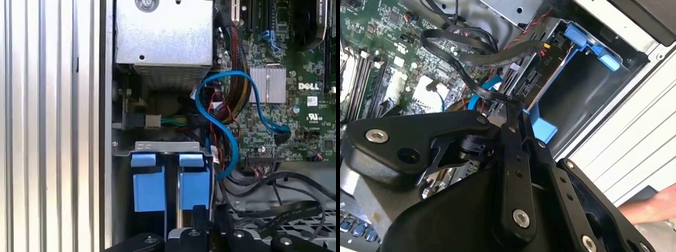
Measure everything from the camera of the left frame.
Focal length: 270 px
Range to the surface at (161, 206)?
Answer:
18.6 cm
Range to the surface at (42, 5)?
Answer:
33.8 cm
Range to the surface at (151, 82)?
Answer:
24.9 cm
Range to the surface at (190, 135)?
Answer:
26.9 cm
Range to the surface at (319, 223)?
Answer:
27.6 cm
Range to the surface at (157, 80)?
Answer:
23.9 cm
